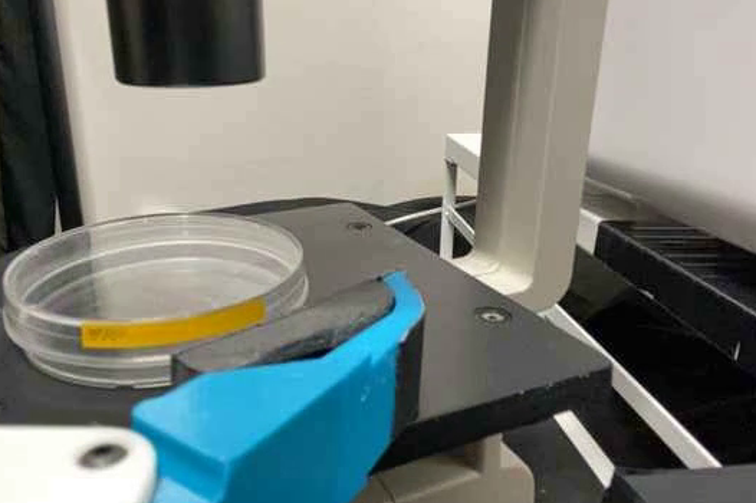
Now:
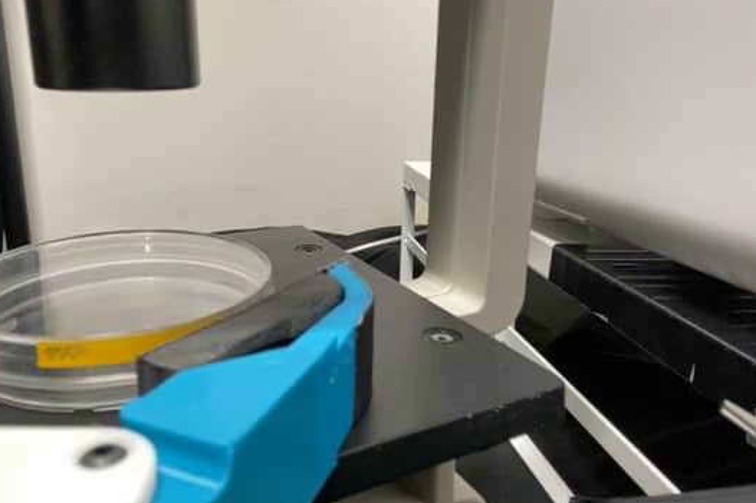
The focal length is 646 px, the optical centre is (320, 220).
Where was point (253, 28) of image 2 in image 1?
out of view
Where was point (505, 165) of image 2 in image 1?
[555, 149]
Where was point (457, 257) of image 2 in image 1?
[505, 237]
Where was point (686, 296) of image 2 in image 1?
[733, 275]
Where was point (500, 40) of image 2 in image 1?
[554, 27]
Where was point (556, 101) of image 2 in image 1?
[606, 77]
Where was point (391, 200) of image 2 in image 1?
[432, 170]
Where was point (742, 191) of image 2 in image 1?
out of view
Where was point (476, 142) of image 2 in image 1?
[527, 126]
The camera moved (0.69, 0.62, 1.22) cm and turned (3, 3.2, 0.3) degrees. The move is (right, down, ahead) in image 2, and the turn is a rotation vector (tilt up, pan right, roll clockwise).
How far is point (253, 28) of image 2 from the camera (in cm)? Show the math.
Same point in image 1: out of view, so can't triangulate
Depth ≈ 100.7 cm
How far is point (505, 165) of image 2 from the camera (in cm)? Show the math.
Same point in image 1: (555, 149)
Lens distortion: small
With the camera's turn undone = (555, 149) rotated by (-3, -3.2, -0.3) degrees = (514, 183)
Shift in y = 183 - 165 = 18 px
Pixels from centre = 183 - 220 = -37 px
Depth = (focal length * move down - pixels from centre * move ahead) / shift = (646 * 0.62 - (-37) * 1.22) / 18 = (400.52 - (-45.14)) / 18 = 445.66 / 18 = 24.8 cm
